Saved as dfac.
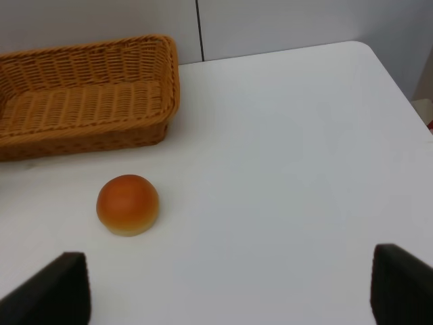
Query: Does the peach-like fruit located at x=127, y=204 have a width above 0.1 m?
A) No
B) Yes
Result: A
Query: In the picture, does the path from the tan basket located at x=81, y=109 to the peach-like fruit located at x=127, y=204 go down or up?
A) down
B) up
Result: A
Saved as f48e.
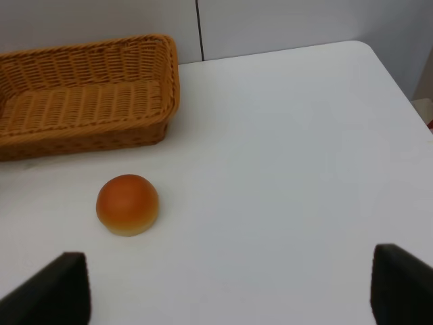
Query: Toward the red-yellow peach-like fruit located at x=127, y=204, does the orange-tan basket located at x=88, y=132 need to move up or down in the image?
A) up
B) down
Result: B
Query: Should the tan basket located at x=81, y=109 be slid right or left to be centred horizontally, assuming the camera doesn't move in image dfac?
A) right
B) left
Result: A
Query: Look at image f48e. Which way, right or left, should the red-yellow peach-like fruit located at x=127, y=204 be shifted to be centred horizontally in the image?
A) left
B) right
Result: B
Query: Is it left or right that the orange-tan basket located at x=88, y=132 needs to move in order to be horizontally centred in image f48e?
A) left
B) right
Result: B
